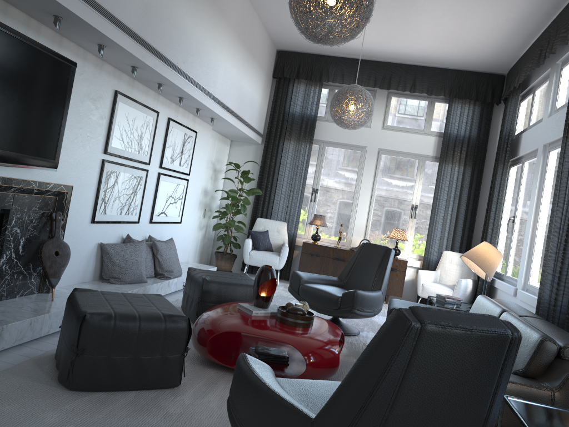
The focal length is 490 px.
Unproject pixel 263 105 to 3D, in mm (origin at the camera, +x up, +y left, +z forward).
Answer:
(1255, 306, 7038)

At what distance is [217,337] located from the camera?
3463 millimetres

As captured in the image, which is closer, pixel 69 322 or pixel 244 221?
pixel 69 322

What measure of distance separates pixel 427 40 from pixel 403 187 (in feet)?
6.67

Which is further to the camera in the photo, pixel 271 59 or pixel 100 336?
pixel 271 59

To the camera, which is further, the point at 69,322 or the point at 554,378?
the point at 69,322

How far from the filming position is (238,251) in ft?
24.0

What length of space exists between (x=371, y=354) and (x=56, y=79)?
2.70 m

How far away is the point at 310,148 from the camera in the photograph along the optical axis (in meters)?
7.07

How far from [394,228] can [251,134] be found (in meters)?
2.29

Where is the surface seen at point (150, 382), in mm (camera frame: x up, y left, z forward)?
(-942, 666, 2455)

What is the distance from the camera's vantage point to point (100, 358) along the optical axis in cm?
233

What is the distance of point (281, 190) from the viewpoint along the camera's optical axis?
7.10m

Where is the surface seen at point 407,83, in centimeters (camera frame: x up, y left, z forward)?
(153, -170, 683)

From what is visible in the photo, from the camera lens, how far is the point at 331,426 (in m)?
1.34

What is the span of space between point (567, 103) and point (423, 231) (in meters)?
2.76

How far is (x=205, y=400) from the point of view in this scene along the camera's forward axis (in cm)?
246

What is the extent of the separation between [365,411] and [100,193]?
10.6 feet

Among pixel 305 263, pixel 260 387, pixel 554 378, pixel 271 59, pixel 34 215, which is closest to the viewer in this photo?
pixel 260 387

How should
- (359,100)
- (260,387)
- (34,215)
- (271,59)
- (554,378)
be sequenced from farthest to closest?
(271,59) → (359,100) → (34,215) → (554,378) → (260,387)

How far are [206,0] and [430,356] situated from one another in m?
4.05

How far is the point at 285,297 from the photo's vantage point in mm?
5630

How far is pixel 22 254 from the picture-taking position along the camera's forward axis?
317 centimetres
